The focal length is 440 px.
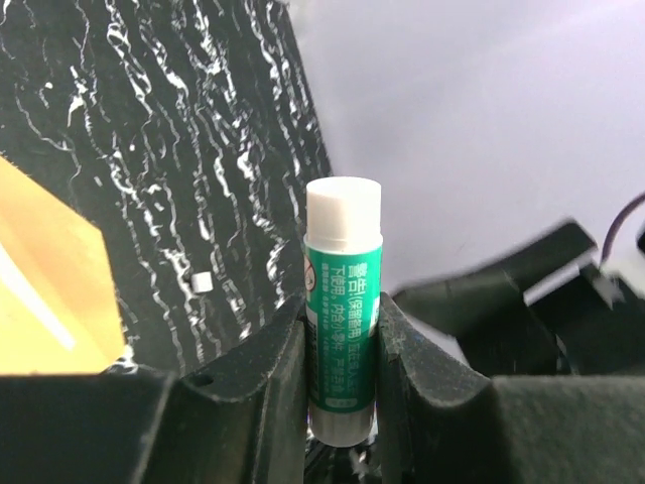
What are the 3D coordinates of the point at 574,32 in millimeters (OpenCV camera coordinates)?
(364, -301, 602)

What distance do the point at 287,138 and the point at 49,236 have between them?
1.369 feet

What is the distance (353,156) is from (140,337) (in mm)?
529

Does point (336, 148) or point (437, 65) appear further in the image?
point (336, 148)

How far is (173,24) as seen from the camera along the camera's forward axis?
1.855ft

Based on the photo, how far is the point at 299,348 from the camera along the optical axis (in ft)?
0.34

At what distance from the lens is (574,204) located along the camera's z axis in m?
0.65

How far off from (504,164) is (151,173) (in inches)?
20.81

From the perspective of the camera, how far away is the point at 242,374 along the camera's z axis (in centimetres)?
7.9

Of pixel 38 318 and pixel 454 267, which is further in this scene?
pixel 454 267

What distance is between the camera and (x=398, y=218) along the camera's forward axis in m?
0.81

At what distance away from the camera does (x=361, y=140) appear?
82.3cm

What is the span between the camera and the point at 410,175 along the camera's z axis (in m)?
0.79

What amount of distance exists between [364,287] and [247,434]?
57 mm

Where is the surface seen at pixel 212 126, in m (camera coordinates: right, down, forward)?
(-0.145, -0.153, 0.587)

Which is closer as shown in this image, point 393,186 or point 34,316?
point 34,316

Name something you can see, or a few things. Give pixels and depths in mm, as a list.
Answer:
- green glue stick [343,257]: 103 mm

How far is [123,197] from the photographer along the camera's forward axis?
0.46 meters
